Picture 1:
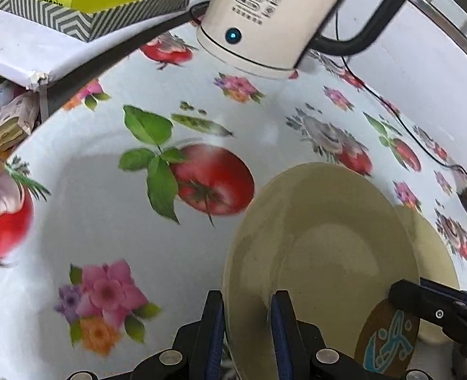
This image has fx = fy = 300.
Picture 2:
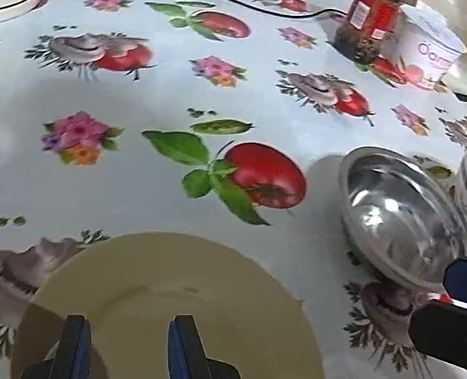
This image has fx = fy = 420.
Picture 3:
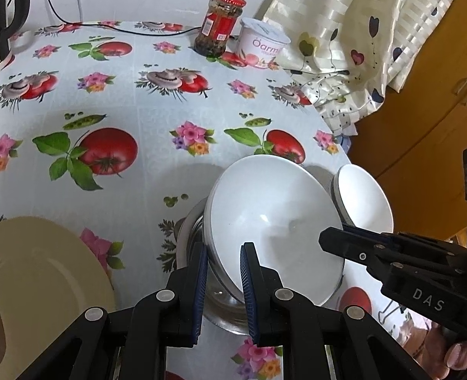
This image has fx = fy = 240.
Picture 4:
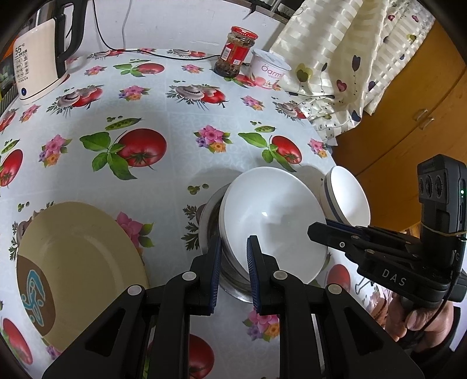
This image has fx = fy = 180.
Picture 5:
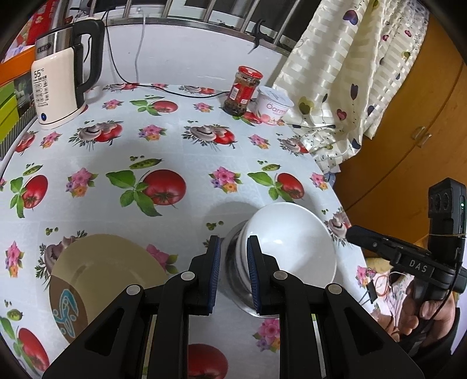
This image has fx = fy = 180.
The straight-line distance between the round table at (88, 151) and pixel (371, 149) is one hundred nineteen centimetres.
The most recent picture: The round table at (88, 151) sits twenty-four centimetres from the camera.
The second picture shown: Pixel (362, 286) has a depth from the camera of twenty-nine centimetres.
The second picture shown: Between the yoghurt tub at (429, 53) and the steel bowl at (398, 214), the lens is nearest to the steel bowl.
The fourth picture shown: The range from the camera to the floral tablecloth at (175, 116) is twenty-five centimetres.
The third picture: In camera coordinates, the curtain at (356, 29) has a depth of fifty-one centimetres.
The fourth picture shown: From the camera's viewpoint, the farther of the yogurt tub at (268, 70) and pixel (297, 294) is the yogurt tub at (268, 70).
